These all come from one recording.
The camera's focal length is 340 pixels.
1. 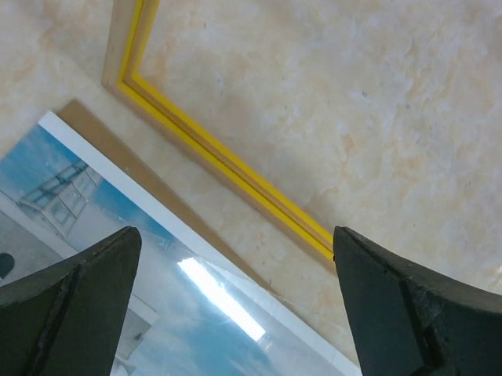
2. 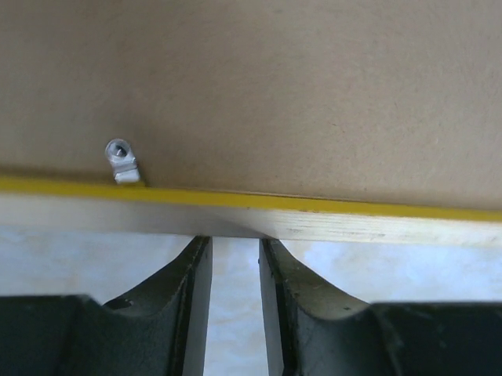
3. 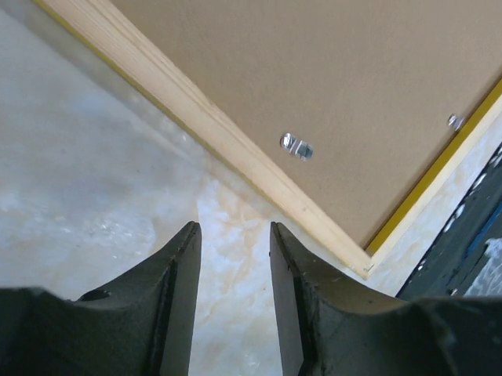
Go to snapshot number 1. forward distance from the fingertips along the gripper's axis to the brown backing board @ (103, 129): 14.8 centimeters
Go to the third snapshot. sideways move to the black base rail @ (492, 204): 25.9 centimeters to the right
